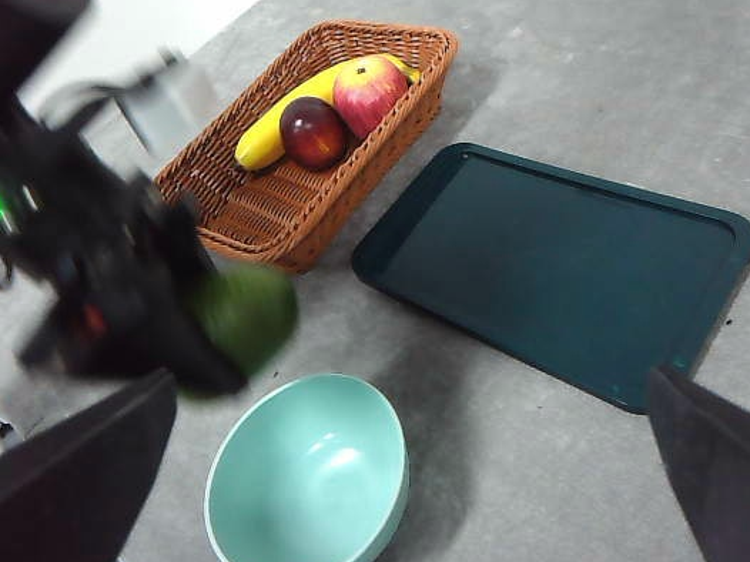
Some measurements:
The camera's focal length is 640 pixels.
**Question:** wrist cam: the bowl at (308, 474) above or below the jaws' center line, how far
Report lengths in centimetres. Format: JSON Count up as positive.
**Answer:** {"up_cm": -21.8}

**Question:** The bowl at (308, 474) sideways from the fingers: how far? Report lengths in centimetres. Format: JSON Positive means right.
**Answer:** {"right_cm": -6.5}

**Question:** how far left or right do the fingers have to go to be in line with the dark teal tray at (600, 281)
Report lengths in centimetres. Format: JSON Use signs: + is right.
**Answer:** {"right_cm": 13.0}

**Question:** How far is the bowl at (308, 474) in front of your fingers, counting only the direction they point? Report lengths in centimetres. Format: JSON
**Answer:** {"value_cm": 22.1}

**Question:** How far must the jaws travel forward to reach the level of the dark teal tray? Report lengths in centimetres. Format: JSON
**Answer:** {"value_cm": 29.4}

